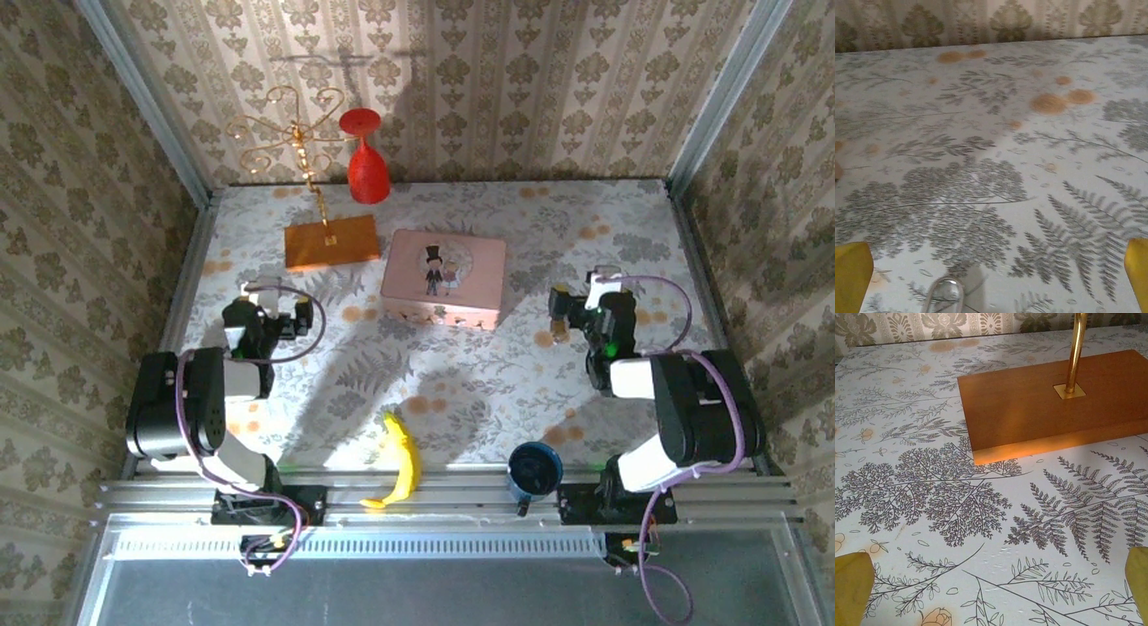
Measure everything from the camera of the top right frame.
From the wrist cam's point of view, where is the padlock located at x=948, y=294 relative to the gripper's aim, horizontally and vertically in inches? Digits only. Count left and up as positive.
(1.2, -3.0)
How far should I advance the hand so its fingertips are level with the padlock located at x=948, y=294 in inches? Digits only.
1.5
